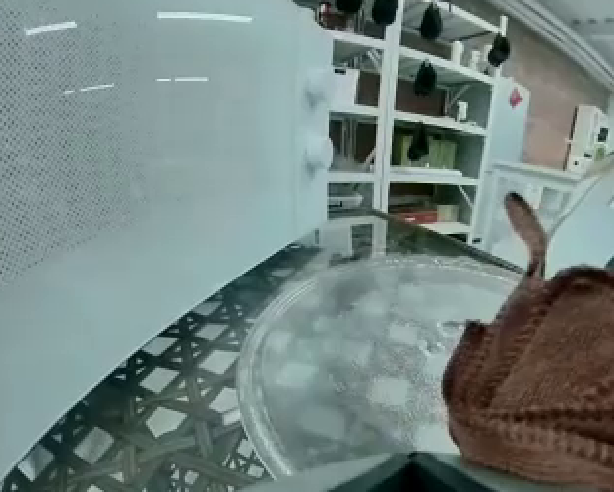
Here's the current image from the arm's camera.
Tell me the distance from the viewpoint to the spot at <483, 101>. About 212 centimetres.
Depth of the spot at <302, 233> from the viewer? About 36 centimetres.
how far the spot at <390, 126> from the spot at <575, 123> About 366 centimetres.
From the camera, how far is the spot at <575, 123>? About 316 centimetres.
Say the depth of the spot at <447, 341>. About 17 centimetres.
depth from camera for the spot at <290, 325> About 20 centimetres.
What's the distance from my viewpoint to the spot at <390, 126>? About 185 centimetres.
